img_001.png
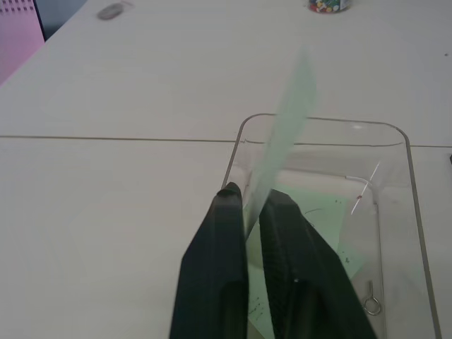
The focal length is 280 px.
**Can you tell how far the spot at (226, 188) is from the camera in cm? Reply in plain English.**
The spot at (226, 188) has a depth from the camera of 8.7 centimeters.

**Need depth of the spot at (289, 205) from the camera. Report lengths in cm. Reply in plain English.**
Looking through the camera, the spot at (289, 205) is about 7.8 centimeters away.

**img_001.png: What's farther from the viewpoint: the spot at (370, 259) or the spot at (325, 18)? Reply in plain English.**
From the camera's viewpoint, the farther of the spot at (370, 259) and the spot at (325, 18) is the spot at (325, 18).

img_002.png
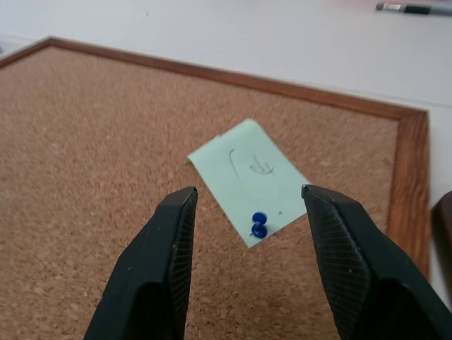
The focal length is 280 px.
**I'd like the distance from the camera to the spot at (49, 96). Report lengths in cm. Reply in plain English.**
The distance between the camera and the spot at (49, 96) comes out to 23.2 centimeters.

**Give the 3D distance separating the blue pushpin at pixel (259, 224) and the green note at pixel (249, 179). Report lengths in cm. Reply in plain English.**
The estimated distance from the green note at pixel (249, 179) to the blue pushpin at pixel (259, 224) is 3.6 centimeters.

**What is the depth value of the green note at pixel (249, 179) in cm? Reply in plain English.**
The photo places the green note at pixel (249, 179) at a depth of 15.8 centimeters.

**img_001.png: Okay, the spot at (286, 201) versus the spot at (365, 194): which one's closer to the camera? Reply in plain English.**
Of the two, the spot at (286, 201) and the spot at (365, 194), the one nearest the camera is the spot at (286, 201).

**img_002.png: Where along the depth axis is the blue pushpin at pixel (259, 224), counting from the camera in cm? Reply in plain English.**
The distance between the lens and the blue pushpin at pixel (259, 224) is 12.8 centimeters.

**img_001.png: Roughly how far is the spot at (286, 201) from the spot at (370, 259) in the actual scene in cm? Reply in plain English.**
Going straight from the spot at (286, 201) to the spot at (370, 259) covers 13.5 centimeters.

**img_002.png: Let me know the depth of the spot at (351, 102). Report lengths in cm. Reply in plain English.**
The z-distance from the camera to the spot at (351, 102) is 20.4 centimeters.

